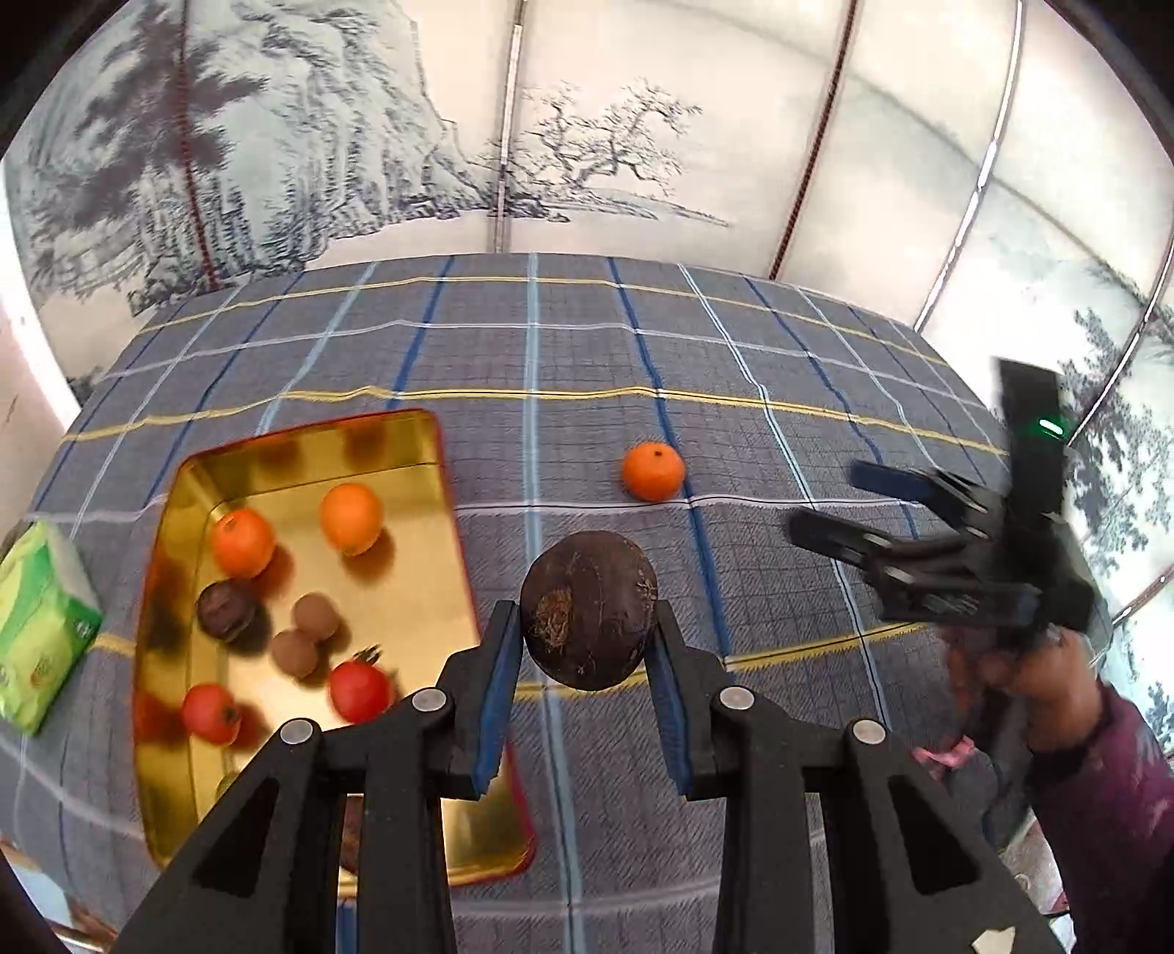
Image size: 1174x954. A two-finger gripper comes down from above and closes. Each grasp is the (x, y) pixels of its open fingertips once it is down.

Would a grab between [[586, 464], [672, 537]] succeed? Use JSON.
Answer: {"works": false, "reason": "slips"}

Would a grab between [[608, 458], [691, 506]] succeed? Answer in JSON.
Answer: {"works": true}

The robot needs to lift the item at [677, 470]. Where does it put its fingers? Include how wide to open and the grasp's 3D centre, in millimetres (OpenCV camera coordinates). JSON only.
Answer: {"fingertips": [[589, 473], [707, 489]], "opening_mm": 78, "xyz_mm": [42, -11, 288]}

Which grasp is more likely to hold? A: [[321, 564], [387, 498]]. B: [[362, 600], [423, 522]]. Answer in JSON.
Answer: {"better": "A", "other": "misses"}

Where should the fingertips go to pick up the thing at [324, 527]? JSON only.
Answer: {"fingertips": [[314, 556], [404, 512]]}

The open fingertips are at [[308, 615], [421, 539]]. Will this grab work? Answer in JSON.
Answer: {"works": false, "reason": "finger_hits_object"}

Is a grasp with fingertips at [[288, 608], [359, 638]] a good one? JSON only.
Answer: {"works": true}

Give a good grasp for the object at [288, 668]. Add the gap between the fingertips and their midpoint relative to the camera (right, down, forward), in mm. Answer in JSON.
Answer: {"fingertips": [[281, 622], [345, 661]], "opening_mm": 46, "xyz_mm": [-139, 73, 192]}

